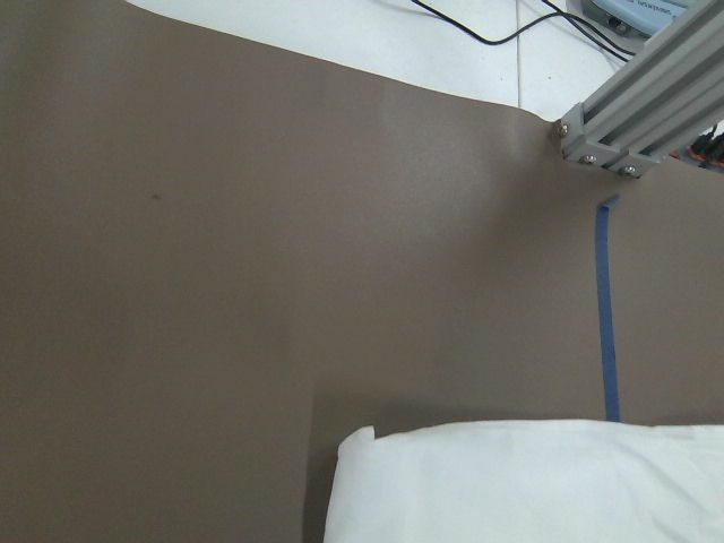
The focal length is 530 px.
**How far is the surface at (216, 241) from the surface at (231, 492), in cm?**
12.4

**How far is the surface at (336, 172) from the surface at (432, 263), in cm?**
7.8

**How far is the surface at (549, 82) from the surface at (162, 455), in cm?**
47.7

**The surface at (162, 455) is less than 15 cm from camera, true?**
no

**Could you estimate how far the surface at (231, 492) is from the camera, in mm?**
242

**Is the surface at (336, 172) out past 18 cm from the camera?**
yes

